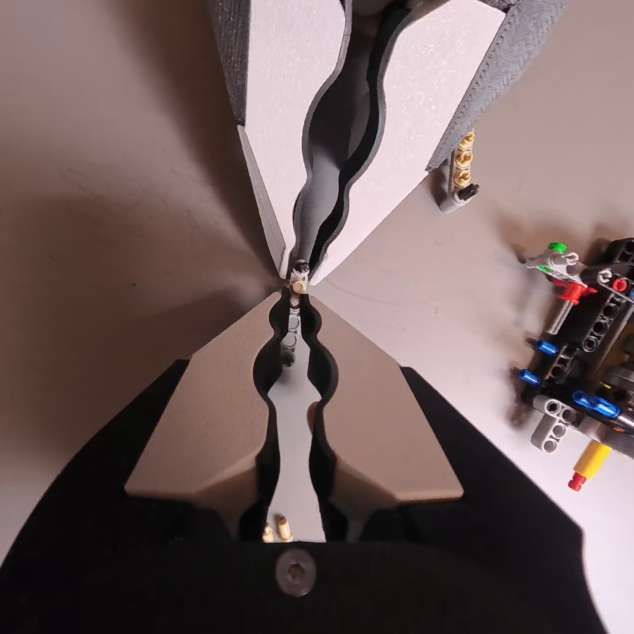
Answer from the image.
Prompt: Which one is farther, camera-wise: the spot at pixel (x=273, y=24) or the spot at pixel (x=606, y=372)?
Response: the spot at pixel (x=606, y=372)

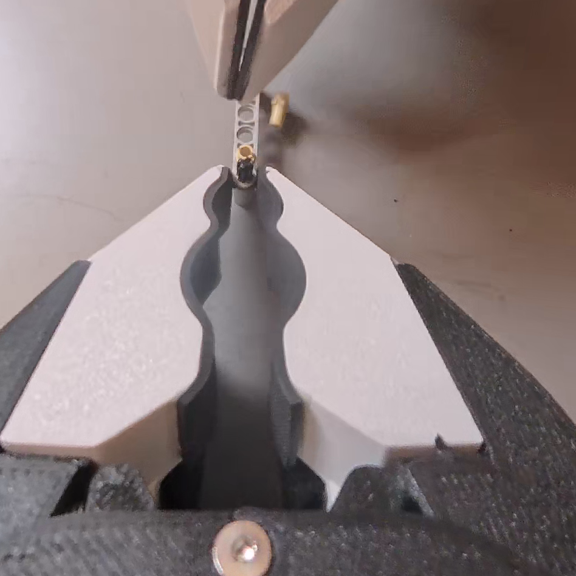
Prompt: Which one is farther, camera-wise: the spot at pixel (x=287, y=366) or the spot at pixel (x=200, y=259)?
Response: the spot at pixel (x=200, y=259)

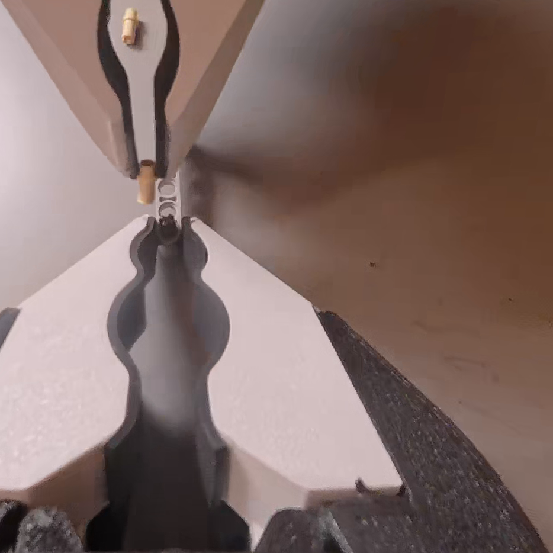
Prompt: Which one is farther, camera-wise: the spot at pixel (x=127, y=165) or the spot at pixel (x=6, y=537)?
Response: the spot at pixel (x=127, y=165)

